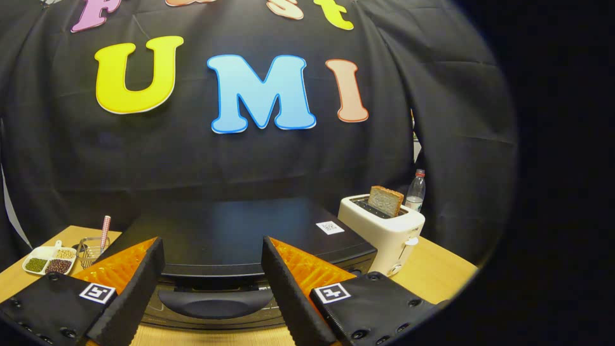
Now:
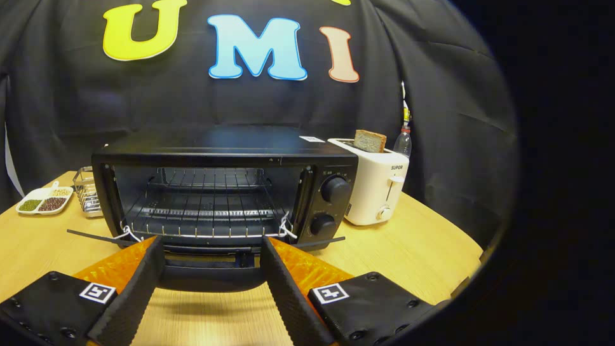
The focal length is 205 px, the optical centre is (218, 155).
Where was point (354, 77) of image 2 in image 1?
[364, 116]
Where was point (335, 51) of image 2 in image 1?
[342, 88]
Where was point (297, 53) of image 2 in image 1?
[304, 97]
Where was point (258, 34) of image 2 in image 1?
[262, 78]
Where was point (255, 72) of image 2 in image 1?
[261, 124]
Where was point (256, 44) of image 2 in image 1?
[261, 90]
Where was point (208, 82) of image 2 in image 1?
[211, 137]
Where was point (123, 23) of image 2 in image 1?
[116, 67]
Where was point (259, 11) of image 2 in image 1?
[261, 48]
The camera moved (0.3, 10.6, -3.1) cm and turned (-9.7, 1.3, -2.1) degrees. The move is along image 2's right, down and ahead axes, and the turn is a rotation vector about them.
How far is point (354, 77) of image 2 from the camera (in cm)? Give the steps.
Match in image 1: (364, 116)
Lens distortion: too large to triangulate
Estimated depth ≈ 67.9 cm
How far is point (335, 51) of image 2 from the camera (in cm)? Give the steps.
Match in image 1: (342, 88)
Lens distortion: too large to triangulate
Estimated depth ≈ 63.8 cm
